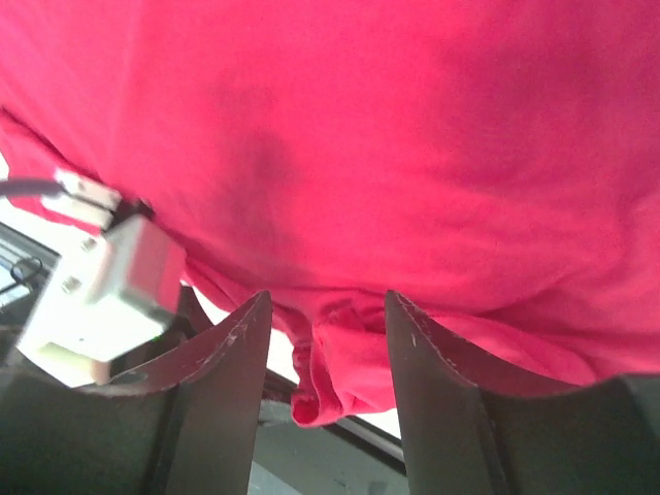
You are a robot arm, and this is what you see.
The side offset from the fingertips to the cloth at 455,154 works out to 6 cm right.
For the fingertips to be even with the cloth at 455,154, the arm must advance 7 cm.
